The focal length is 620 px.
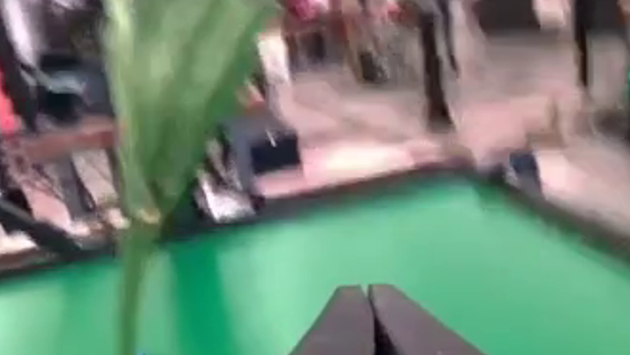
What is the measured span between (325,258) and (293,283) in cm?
6.3

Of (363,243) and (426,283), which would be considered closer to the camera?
(426,283)

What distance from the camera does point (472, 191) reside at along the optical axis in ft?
2.55

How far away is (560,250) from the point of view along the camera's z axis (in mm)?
579

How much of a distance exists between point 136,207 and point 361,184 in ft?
2.04

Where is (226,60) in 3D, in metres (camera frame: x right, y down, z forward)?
(-0.032, -0.042, 0.224)

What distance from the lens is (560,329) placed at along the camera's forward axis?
0.45 meters

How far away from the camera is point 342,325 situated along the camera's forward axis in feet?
0.28

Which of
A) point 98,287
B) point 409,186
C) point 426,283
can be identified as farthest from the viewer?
point 409,186

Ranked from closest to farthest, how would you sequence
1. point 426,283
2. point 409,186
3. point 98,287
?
point 426,283 → point 98,287 → point 409,186

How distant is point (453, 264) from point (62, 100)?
398 mm

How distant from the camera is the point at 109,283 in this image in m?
0.67

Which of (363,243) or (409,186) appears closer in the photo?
(363,243)

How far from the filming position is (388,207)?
30.34 inches

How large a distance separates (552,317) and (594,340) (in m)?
0.04

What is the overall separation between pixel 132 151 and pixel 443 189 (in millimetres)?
612

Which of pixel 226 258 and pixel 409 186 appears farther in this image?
pixel 409 186

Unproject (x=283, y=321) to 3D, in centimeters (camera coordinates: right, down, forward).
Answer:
(-2.7, 12.5, 52.7)

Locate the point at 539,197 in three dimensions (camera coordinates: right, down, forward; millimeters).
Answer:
(246, 23, 684)

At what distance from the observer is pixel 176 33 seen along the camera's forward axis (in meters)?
0.23

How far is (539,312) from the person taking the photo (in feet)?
1.58

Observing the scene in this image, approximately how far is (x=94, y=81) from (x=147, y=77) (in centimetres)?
36.5

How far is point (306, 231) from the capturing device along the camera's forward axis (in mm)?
733
